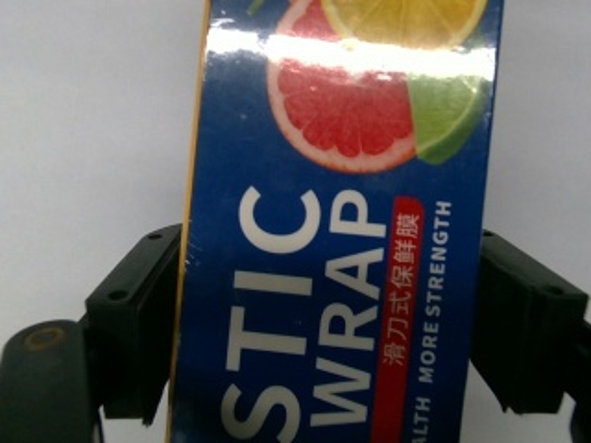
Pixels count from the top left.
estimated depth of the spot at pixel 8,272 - 12.6 cm
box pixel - 335,185
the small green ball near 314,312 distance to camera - not in frame
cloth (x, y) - cloth not found
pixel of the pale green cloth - pale green cloth not visible
